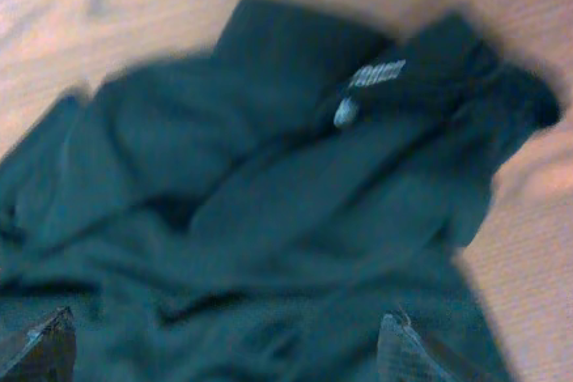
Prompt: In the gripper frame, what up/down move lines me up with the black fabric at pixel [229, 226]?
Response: down by 8.5 cm

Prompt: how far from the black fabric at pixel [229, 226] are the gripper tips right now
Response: about 21.8 cm

